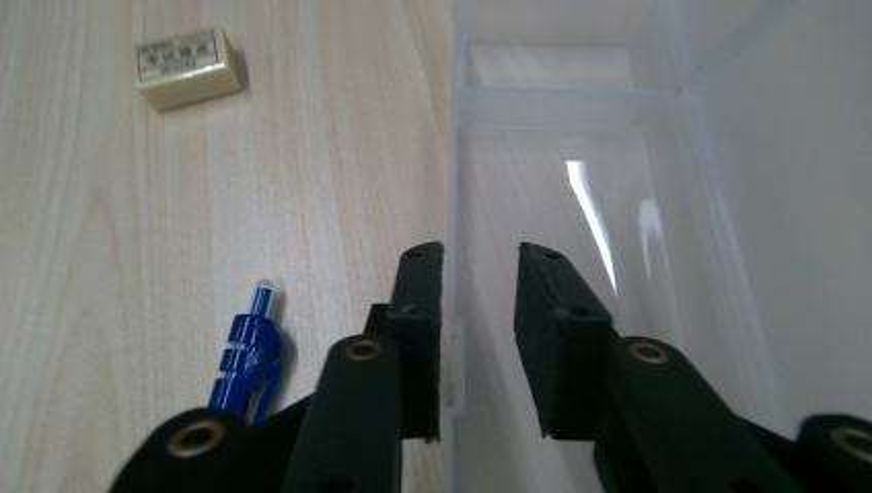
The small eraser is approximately 2.3 cm in width.
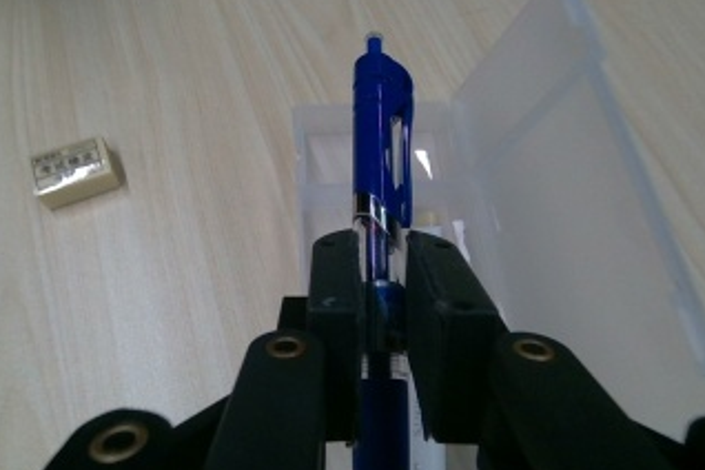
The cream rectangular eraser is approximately 2.3 cm in width.
